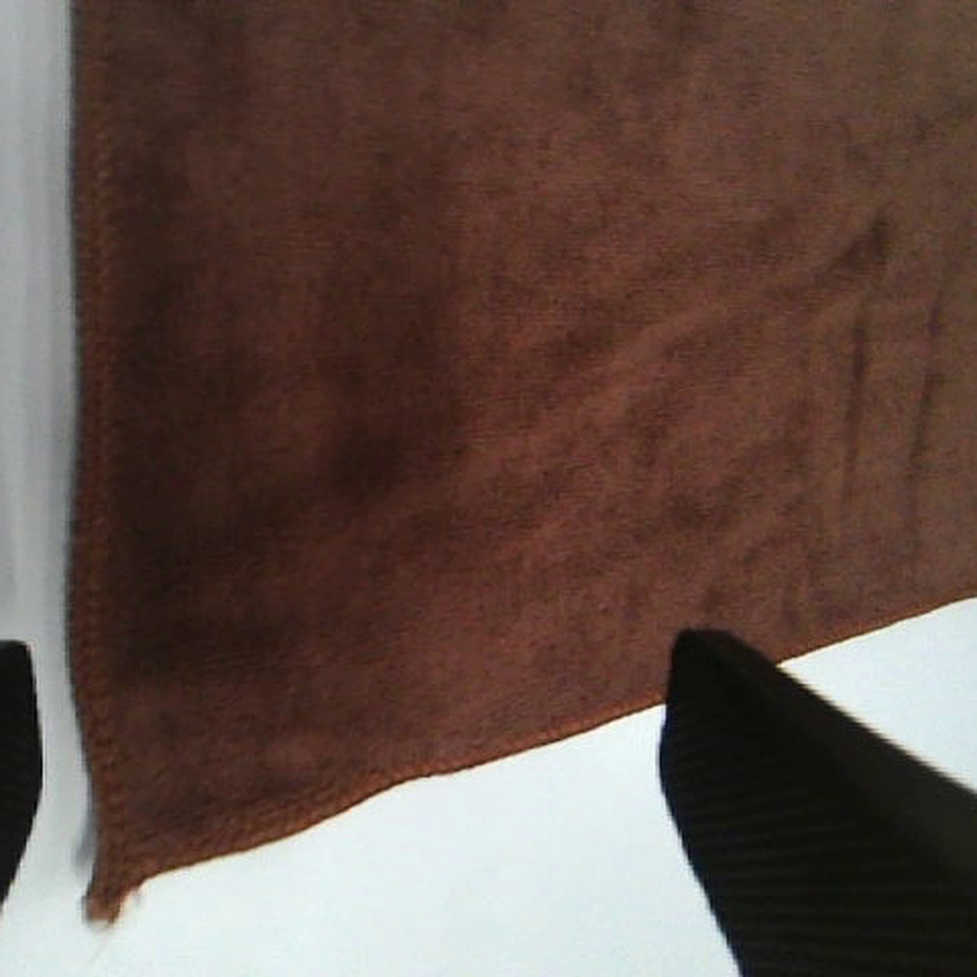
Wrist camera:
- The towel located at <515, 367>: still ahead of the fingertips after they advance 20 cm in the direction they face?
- Nope
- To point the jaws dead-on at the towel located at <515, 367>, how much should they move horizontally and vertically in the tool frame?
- Right: 3.1 cm, up: 2.2 cm
